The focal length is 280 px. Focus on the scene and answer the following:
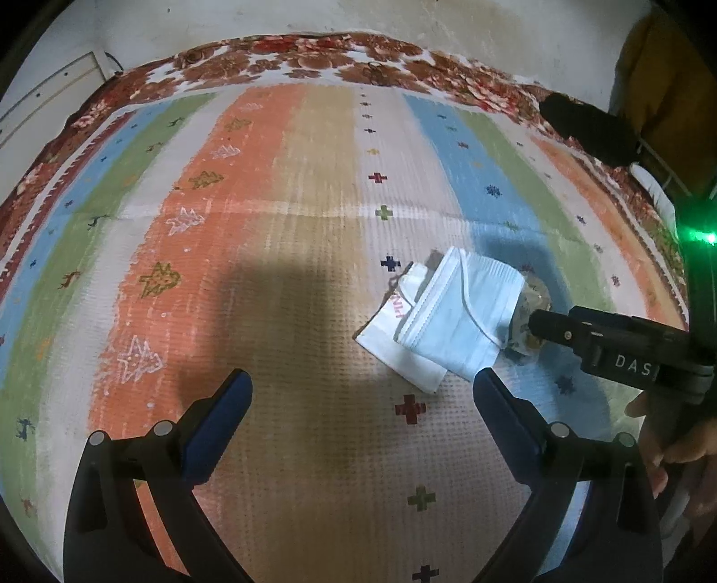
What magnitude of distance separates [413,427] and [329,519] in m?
0.076

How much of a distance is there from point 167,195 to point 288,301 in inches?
7.94

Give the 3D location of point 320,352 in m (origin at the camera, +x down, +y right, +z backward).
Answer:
(0.039, -0.024, -0.172)

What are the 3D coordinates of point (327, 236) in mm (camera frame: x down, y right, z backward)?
(-45, -25, -226)

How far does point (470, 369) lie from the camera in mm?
165

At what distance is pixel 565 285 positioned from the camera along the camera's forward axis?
0.237 m

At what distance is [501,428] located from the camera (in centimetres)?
7.9

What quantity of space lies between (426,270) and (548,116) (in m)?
0.891

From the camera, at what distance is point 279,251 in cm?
21.2

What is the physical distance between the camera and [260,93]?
0.399m

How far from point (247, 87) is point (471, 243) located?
1.761 ft

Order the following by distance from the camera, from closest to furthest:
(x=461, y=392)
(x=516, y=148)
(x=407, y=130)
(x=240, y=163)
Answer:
(x=461, y=392), (x=240, y=163), (x=407, y=130), (x=516, y=148)

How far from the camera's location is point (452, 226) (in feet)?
0.826

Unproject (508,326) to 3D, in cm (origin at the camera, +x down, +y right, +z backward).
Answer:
(2.4, 10.4, -17.1)

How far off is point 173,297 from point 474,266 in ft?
0.746

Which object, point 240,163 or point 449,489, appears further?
point 240,163

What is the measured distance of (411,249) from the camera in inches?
9.05

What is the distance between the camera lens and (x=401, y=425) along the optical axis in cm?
15.2

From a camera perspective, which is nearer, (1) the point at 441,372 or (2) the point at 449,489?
(2) the point at 449,489

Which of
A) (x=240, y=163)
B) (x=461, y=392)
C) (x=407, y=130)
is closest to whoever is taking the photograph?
(x=461, y=392)

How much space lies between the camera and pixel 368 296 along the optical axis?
0.656 ft

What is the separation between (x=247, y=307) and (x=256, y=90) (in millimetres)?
485

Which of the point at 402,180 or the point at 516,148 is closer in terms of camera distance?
the point at 402,180
